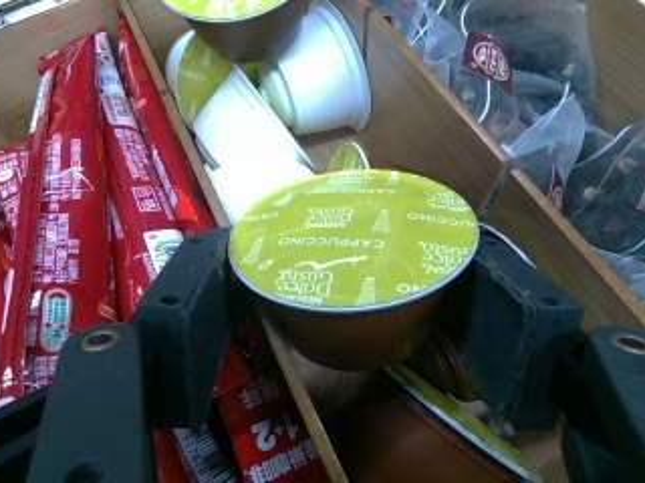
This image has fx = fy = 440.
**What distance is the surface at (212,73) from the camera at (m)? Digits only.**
0.163

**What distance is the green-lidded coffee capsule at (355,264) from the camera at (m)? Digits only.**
0.083

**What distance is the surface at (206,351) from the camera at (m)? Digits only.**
0.079

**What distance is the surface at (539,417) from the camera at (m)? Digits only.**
0.078

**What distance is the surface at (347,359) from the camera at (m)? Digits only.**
0.093

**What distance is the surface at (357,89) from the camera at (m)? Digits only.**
0.161

